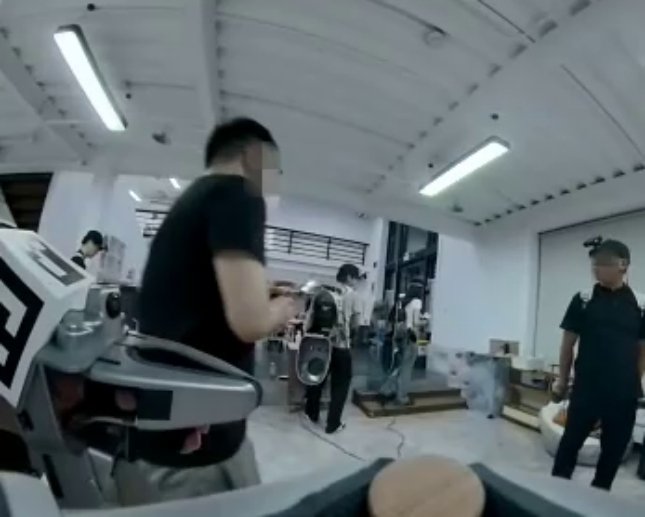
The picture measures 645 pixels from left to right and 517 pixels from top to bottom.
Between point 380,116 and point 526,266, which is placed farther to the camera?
point 526,266

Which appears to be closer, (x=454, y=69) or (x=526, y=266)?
(x=454, y=69)

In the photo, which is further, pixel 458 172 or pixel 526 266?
pixel 526 266

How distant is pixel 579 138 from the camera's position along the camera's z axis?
1937 mm

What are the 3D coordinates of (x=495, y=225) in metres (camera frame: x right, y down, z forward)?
(2.871, -0.684, 4.225)

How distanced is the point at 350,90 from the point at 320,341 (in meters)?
2.476

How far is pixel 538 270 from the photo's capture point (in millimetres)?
3330

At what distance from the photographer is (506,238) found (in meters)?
3.907

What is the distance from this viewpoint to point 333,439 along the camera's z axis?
2.451 metres

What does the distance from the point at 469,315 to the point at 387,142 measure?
3.332 meters

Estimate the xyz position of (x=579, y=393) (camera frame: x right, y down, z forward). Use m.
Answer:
(1.410, 0.723, 0.996)

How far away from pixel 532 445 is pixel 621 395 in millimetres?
1687

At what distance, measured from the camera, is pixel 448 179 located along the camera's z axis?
8.981 ft

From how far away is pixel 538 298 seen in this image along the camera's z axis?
3230 millimetres

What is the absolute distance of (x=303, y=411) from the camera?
10.973 feet

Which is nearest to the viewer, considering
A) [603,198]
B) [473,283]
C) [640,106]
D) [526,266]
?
[640,106]

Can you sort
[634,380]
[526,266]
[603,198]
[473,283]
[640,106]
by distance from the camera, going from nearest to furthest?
[634,380]
[640,106]
[603,198]
[526,266]
[473,283]

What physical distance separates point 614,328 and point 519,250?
310.4 cm

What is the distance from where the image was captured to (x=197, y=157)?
3.844 metres

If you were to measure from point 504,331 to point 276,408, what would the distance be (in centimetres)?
356.8

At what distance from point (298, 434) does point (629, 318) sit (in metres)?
3.008

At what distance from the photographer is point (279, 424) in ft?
9.426

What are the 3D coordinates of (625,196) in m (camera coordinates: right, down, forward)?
(3.256, -0.966, 2.006)
